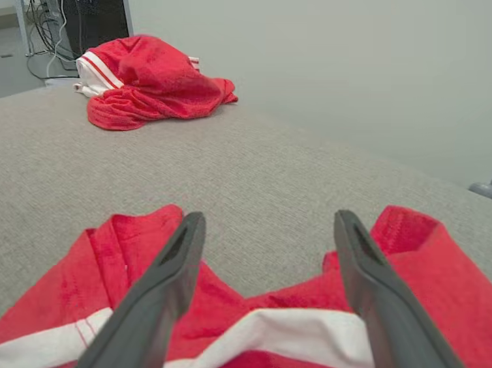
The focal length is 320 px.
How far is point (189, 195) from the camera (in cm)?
26.9
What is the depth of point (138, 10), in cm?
90.0
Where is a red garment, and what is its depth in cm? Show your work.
Location: (162, 90)
Opposite edges: (150, 36), (164, 118)
Size in the image = sqrt((164 - 150)^2 + (118 - 36)^2) = 83 px
Real size ≈ 9.0 cm
Distance = focal length * real size / size in the image = 320 * 9.0 / 83 = 34.7 cm
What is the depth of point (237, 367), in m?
0.14
